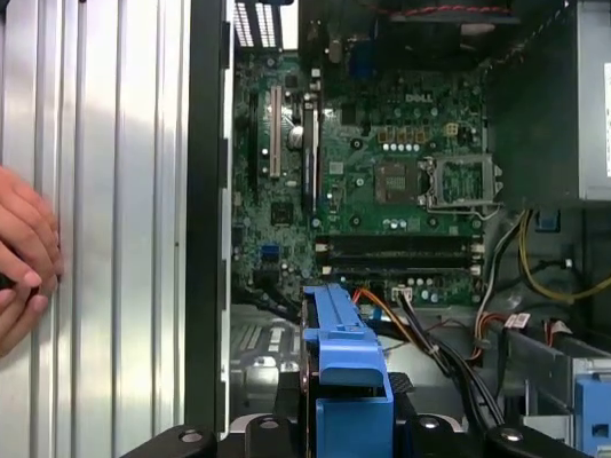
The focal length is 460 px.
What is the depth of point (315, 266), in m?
0.44
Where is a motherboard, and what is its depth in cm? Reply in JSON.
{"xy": [363, 181], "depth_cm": 43.8}
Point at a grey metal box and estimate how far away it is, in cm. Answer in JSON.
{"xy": [563, 129], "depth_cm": 32.3}
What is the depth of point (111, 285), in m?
0.45
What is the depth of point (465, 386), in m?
0.36
